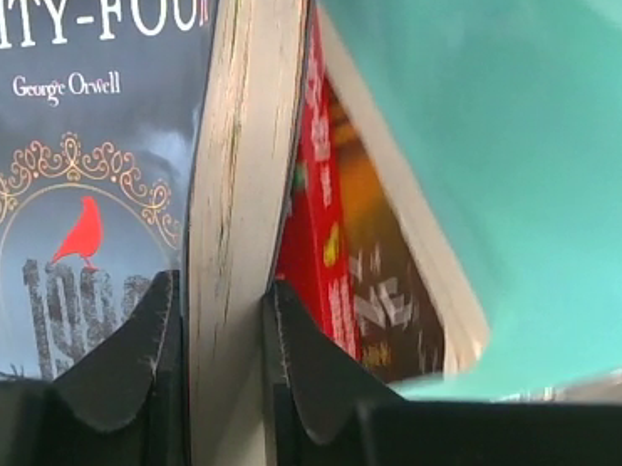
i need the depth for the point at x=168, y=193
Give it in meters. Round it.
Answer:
I'd estimate 0.14 m.
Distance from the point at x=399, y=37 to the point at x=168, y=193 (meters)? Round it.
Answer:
That's roughly 0.07 m.
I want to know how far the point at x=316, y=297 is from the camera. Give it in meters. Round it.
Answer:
Roughly 0.16 m from the viewpoint.
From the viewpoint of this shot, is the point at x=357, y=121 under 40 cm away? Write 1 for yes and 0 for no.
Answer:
1
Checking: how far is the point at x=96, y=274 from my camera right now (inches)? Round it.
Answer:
Approximately 6 in.
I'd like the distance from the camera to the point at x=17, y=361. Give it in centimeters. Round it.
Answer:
18 cm from the camera.
